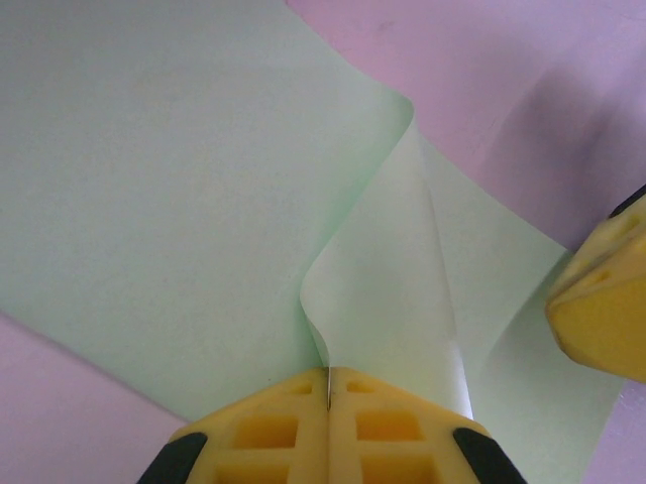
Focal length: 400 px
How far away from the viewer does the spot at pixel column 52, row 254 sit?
The range from the camera to the spot at pixel column 52, row 254 is 0.078 m.
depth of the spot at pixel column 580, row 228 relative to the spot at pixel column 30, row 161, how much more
The depth of the spot at pixel column 580, row 228 exceeds that of the spot at pixel column 30, row 161 by 0.068 m.
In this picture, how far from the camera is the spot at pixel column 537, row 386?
The z-distance from the camera to the spot at pixel column 537, row 386 is 0.126 m.
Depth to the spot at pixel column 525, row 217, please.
The distance between the camera and the spot at pixel column 525, row 217 comes out to 0.135 m.
